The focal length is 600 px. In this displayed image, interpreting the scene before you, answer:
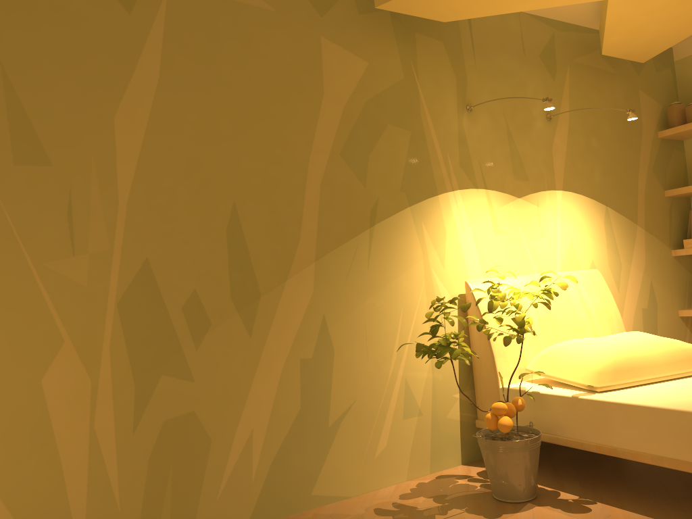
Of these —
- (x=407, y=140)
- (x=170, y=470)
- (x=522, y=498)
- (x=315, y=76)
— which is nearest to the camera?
(x=170, y=470)

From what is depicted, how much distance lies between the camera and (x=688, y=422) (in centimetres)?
205

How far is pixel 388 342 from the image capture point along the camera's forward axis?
276 centimetres

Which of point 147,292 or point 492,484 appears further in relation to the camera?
point 492,484

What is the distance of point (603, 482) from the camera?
2512mm

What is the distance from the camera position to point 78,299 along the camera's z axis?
6.91ft

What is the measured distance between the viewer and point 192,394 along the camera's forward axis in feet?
7.48

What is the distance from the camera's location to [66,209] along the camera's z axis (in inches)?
83.3

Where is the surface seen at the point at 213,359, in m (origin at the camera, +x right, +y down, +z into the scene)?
(-0.52, 0.39, 2.33)

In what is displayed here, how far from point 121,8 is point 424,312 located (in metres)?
1.83

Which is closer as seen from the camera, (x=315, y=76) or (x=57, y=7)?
(x=57, y=7)

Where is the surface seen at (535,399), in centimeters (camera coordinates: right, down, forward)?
(83, 61, 261)

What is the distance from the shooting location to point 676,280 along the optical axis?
3.98m

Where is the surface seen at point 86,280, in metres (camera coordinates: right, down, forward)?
(-0.92, 0.07, 2.13)

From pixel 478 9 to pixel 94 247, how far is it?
2.01 m

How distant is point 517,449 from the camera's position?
233 centimetres

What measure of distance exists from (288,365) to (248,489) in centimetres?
51

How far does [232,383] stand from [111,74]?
49.6 inches

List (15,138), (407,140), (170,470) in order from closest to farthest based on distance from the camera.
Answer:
(15,138) → (170,470) → (407,140)

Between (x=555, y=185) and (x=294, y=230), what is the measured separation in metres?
1.71

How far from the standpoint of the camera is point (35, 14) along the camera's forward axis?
83.5 inches

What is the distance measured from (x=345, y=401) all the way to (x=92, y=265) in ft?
3.89

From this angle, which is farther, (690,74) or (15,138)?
(690,74)
